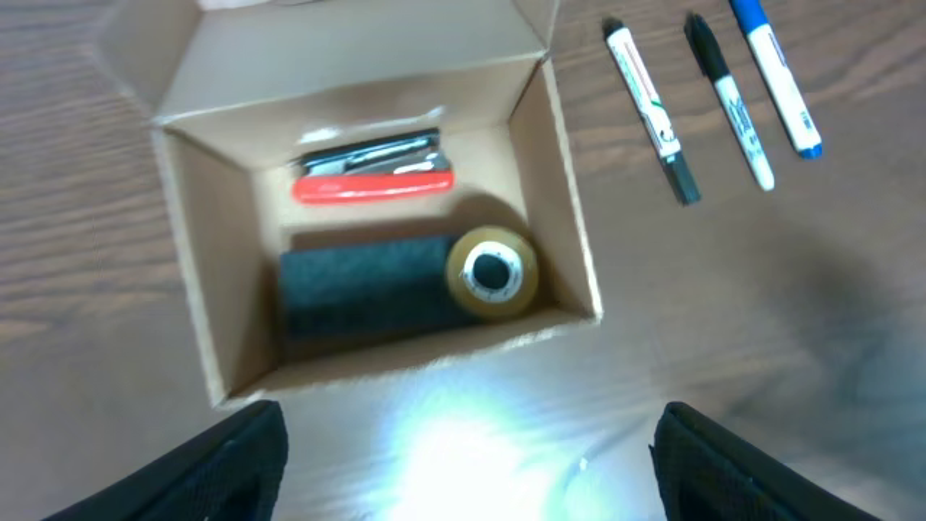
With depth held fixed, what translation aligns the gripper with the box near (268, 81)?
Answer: 9.8 centimetres to the left, 5.0 centimetres up
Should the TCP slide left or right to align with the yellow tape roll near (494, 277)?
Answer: right
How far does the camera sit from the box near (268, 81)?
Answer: about 23.1 centimetres
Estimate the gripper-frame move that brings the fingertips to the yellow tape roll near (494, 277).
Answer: 1.7 centimetres to the right, 6.4 centimetres down, 18.5 centimetres forward
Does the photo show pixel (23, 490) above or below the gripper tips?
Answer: below
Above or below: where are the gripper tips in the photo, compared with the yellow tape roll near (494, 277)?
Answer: below
